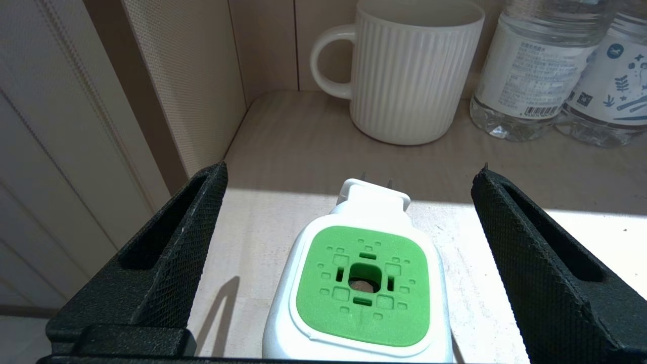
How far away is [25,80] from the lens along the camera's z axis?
0.42 m

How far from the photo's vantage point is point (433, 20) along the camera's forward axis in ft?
0.87

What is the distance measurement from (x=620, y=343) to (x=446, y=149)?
0.731 feet

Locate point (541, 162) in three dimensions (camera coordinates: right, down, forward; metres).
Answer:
(0.174, -0.019, 0.261)

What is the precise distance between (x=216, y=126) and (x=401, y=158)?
146mm

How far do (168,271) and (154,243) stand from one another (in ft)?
0.04

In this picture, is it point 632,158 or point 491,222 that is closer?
point 491,222

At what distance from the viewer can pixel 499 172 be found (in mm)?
252

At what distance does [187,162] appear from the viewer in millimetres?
206

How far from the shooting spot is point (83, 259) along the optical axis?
741 mm

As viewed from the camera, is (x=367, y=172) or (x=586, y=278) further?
(x=367, y=172)

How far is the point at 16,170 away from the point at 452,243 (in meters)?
0.69

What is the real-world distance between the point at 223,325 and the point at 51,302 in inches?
42.98

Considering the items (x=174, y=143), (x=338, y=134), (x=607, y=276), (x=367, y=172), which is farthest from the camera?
(x=338, y=134)

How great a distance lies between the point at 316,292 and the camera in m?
0.09

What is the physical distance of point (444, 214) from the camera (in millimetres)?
220

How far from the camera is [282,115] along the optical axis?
310mm

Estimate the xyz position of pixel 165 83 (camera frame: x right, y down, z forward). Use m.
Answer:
(-0.085, -0.056, 0.177)

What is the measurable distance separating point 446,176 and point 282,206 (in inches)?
4.91

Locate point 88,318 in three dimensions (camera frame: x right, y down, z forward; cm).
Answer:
(-4.6, 2.6, 6.4)

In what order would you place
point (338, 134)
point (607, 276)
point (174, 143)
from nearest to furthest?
point (607, 276) → point (174, 143) → point (338, 134)

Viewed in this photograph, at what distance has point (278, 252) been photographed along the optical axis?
0.646ft

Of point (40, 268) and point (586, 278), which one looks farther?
point (40, 268)
